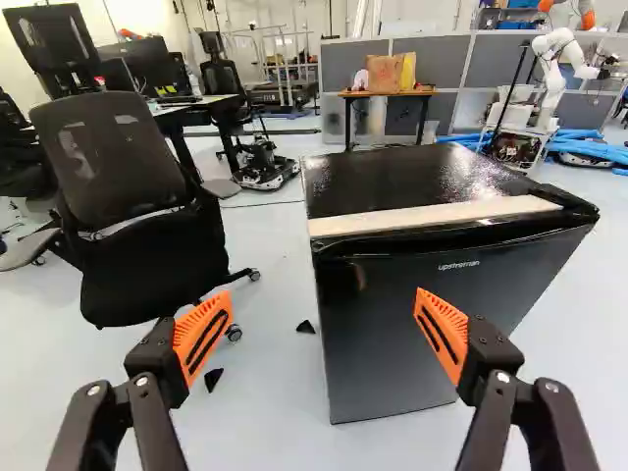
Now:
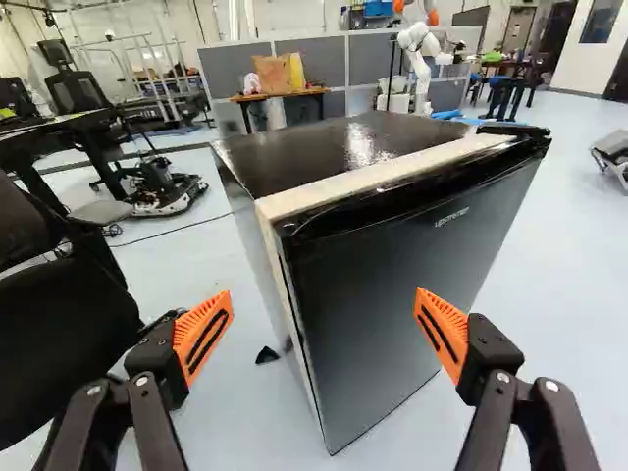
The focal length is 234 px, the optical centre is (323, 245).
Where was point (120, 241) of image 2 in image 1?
[227, 204]
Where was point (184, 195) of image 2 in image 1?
[279, 176]
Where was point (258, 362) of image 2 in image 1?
[298, 331]
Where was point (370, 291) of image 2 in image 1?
[377, 302]
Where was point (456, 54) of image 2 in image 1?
[604, 68]
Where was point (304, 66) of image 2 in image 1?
[417, 66]
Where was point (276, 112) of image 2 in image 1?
[377, 109]
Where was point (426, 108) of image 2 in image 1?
[550, 124]
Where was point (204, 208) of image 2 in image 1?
[291, 190]
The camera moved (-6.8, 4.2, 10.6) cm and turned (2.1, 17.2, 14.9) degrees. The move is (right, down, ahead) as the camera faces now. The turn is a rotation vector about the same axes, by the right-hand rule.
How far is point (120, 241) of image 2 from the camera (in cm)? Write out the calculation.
Match in image 1: (227, 204)
Lens distortion: small
Without the rotation = (227, 204) rotated by (-2.1, -17.2, -14.9) degrees = (123, 247)
Disparity in y = 247 - 241 = 6 px, too small to triangulate
Depth: about 163.6 cm
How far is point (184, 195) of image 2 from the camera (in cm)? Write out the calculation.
Match in image 1: (279, 176)
Lens distortion: small
Without the rotation = (279, 176) rotated by (-2.1, -17.2, -14.9) degrees = (183, 202)
Disparity in y = 202 - 195 = 7 px, too small to triangulate
Depth: about 195.8 cm
